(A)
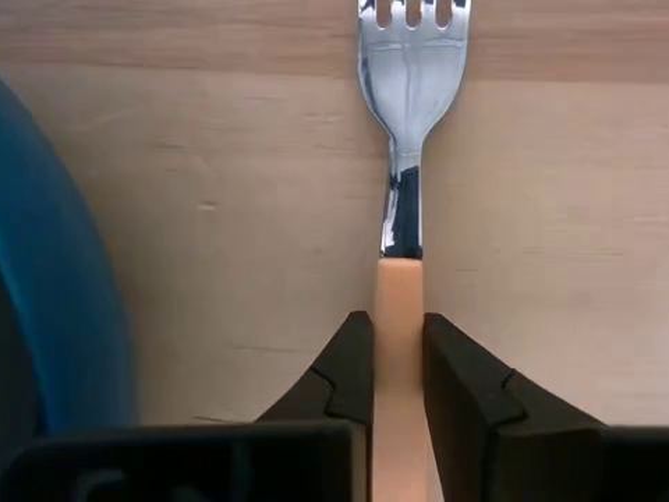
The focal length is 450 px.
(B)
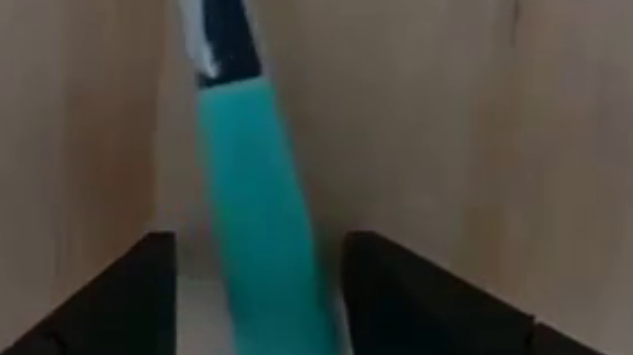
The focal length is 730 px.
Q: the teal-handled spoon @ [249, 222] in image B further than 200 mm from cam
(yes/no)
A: no
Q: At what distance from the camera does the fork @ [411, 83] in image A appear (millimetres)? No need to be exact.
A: 97 mm
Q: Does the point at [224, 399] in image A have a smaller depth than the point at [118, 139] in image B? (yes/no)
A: no
